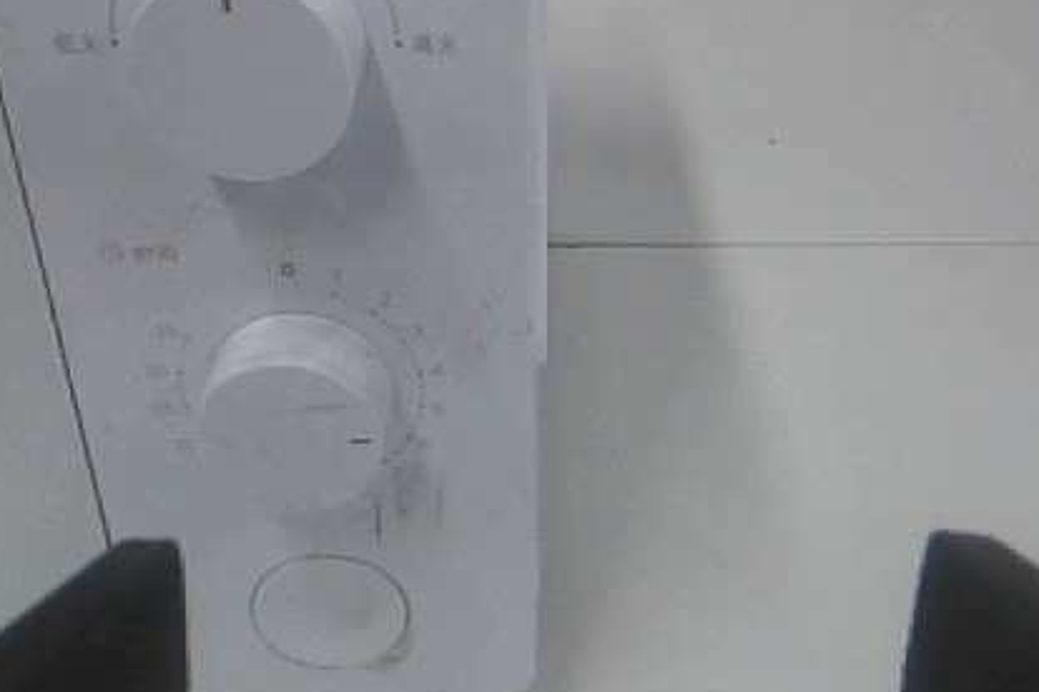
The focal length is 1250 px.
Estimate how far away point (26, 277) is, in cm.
24.4
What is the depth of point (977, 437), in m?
0.431
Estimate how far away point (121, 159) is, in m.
0.230
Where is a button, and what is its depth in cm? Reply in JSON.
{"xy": [335, 613], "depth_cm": 29.0}
